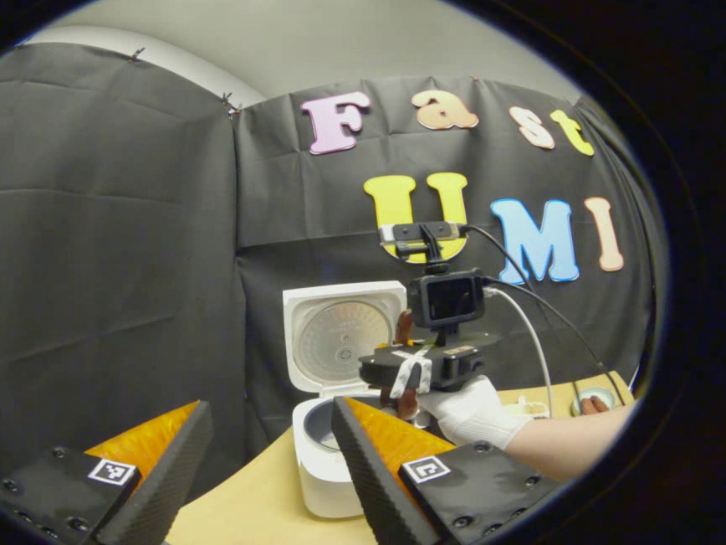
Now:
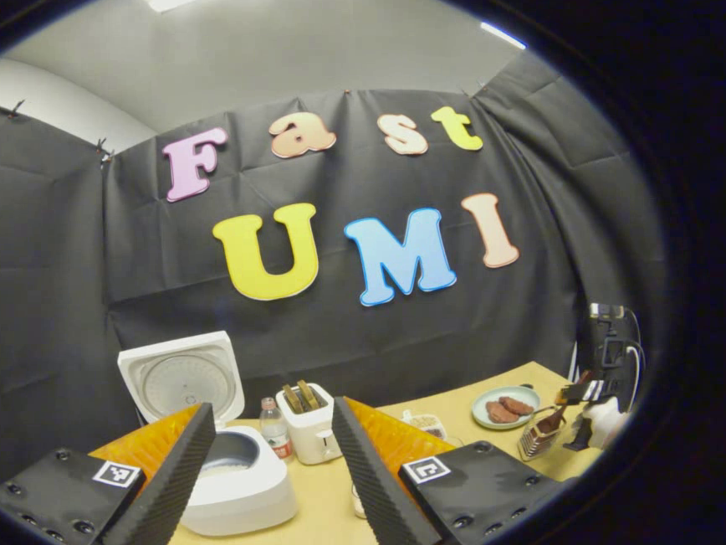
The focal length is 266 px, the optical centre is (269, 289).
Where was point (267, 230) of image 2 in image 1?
[419, 193]
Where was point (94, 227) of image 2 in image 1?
[227, 172]
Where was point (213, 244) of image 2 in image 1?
[362, 200]
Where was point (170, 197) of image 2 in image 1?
[313, 149]
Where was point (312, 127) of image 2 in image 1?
[453, 105]
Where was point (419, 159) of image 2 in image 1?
[549, 153]
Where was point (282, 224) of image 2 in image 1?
[434, 190]
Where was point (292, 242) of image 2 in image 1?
[443, 209]
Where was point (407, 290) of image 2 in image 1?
[539, 277]
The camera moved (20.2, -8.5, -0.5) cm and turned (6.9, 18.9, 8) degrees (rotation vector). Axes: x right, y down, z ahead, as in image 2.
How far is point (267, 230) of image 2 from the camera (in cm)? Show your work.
Same point in image 1: (419, 193)
Lens distortion: too large to triangulate
Depth ≈ 94.9 cm
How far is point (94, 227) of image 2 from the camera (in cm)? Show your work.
Same point in image 1: (227, 172)
Lens distortion: too large to triangulate
Depth ≈ 103.3 cm
